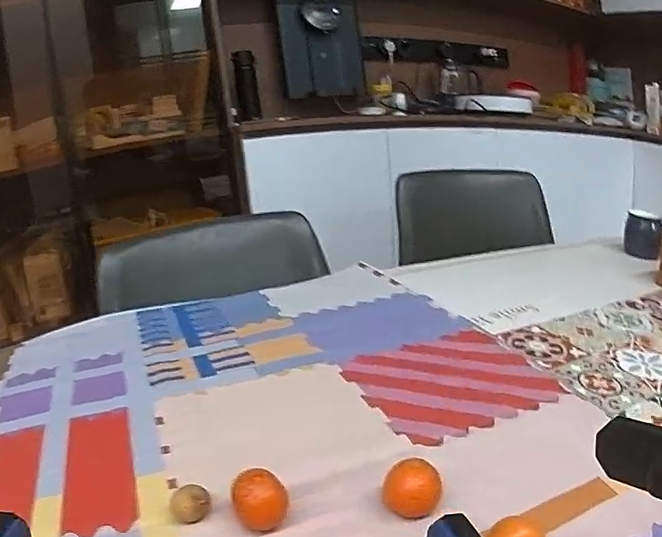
1. Is it pixel (330, 326) or pixel (300, 154) that's farther from the camera?
A) pixel (330, 326)
B) pixel (300, 154)
B
2. Assess if pixel (248, 334) is at a larger distance from the camera than pixel (169, 530).
A) No
B) Yes
B
3. Depth ordering question: pixel (554, 393) in front of pixel (204, 249) relative to the camera?
A) Yes
B) No
A
4. Taking depth into account, what's the distance between pixel (169, 530) and pixel (312, 392)?
A) 0.136 m
B) 0.484 m
C) 0.317 m
D) 0.208 m
D
